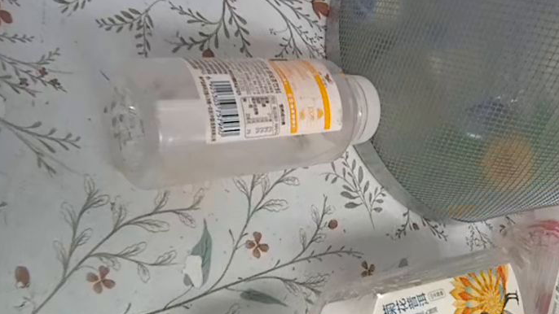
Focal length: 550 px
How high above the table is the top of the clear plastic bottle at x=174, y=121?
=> 58mm.
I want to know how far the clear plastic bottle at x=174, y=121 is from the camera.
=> 242mm.
